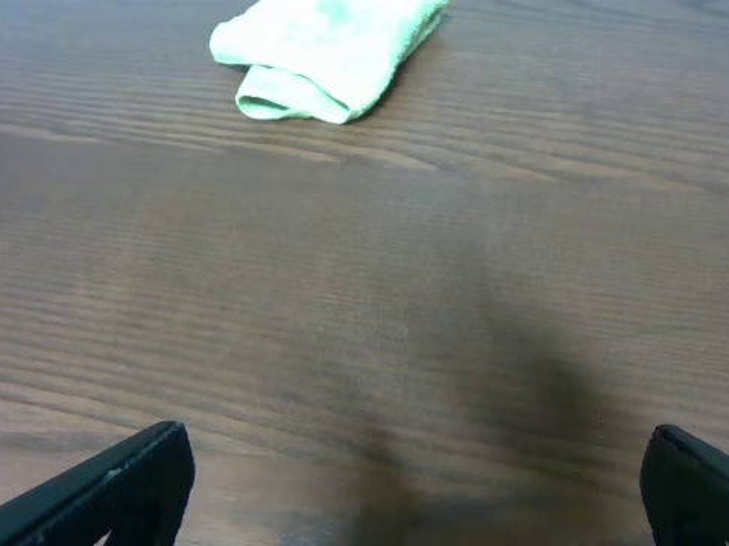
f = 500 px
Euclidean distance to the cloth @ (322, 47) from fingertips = 307 millimeters
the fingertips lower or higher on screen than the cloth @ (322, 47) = lower
